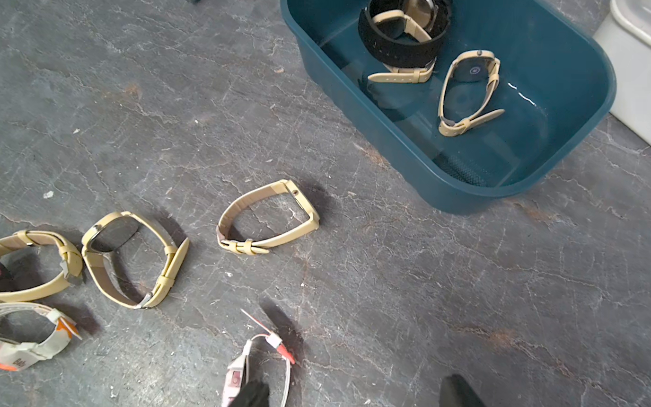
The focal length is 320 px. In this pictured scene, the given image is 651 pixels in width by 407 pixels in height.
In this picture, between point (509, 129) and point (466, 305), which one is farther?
point (509, 129)

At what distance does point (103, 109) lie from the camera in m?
0.32

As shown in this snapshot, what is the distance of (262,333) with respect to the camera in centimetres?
21.0

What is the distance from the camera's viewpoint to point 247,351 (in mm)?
203

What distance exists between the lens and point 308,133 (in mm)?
296

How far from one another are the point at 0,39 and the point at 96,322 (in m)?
0.31

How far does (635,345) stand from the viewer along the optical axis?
20.6 cm

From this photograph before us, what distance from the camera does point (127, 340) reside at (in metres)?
0.24

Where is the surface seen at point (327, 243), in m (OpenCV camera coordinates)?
(0.002, 0.030, 0.255)

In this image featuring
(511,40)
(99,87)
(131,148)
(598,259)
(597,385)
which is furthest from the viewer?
(99,87)

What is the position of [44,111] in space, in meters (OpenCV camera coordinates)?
(-0.259, -0.078, 0.326)

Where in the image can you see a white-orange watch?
[15,337]

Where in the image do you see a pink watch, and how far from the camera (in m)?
[258,371], 0.223 m

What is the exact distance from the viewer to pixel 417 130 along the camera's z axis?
28.5cm

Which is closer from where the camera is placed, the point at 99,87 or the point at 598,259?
the point at 598,259

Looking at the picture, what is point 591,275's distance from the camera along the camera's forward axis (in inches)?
8.94

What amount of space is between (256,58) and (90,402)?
0.30 metres

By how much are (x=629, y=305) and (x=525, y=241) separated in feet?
0.28

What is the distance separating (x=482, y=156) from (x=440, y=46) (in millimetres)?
97
